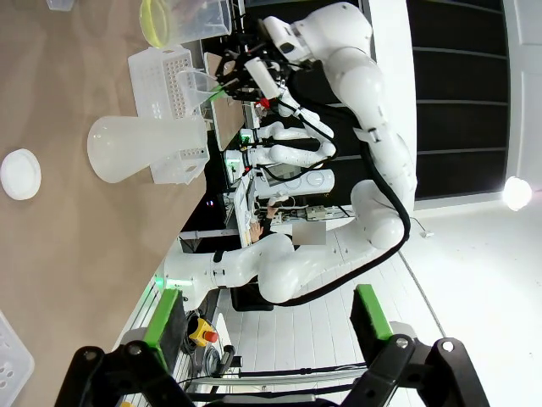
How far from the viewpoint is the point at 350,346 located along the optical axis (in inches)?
98.14

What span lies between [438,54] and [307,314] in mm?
3913

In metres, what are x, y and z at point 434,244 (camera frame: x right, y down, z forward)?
(2.130, 0.462, 3.588)

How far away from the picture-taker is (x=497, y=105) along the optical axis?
3832mm

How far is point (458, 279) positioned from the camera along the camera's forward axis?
2896 millimetres

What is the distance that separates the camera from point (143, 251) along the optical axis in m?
0.521

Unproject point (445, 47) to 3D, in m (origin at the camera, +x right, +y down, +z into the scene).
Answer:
(2.542, -2.350, 3.514)

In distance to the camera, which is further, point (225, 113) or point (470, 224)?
point (470, 224)

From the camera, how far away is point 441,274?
305.7 centimetres

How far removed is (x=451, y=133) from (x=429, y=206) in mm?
1229

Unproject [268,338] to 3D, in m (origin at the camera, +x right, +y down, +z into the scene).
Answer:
(-0.011, 1.229, 2.742)

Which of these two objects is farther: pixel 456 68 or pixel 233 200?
pixel 456 68

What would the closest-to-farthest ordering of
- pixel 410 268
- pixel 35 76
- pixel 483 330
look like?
pixel 35 76 → pixel 483 330 → pixel 410 268

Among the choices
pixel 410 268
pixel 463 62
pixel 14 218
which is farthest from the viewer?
pixel 463 62

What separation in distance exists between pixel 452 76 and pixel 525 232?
2518 mm

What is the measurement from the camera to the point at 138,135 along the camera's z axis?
0.385 m

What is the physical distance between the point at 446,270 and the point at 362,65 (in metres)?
3.351

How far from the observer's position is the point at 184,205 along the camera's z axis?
0.759m

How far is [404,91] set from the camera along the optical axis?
12.371ft

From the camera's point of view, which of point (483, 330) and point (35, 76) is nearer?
point (35, 76)

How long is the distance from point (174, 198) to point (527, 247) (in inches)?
171.32

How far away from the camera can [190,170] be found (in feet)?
2.143

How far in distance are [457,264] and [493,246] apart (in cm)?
71.0
